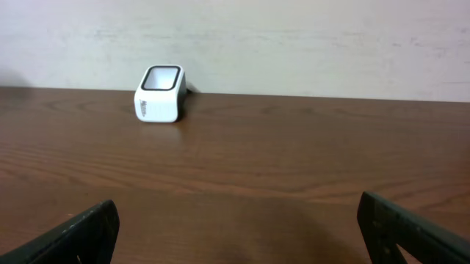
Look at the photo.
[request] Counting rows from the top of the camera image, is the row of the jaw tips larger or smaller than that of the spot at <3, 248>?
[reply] smaller
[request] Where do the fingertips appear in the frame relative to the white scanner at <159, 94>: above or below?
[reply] below
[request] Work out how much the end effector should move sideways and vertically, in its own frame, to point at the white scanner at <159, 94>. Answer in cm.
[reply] left: 14.5 / down: 5.6
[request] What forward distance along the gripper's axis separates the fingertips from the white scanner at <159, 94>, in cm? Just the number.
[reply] 37.7
